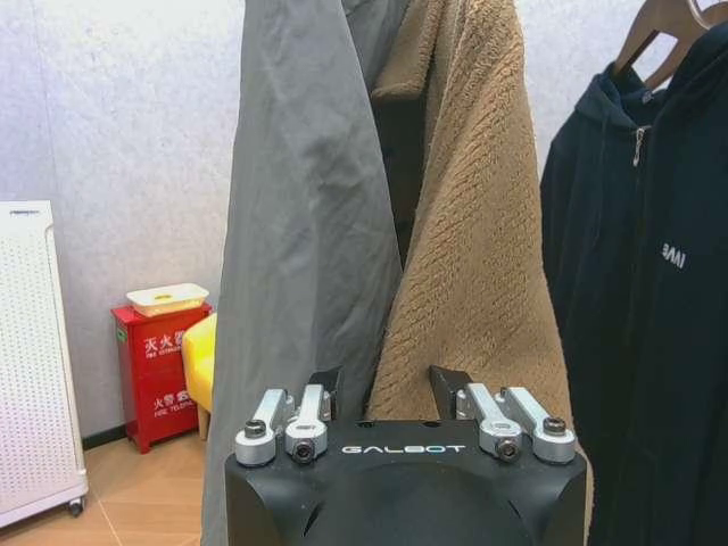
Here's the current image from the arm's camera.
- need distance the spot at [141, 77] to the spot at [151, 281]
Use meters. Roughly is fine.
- ~0.8 m
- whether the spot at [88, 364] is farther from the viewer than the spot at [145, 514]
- yep
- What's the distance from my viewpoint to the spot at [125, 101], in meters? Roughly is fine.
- ~1.8 m
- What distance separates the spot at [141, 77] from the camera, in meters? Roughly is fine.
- ~1.8 m
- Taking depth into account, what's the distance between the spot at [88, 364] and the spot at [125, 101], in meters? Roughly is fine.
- ~1.1 m
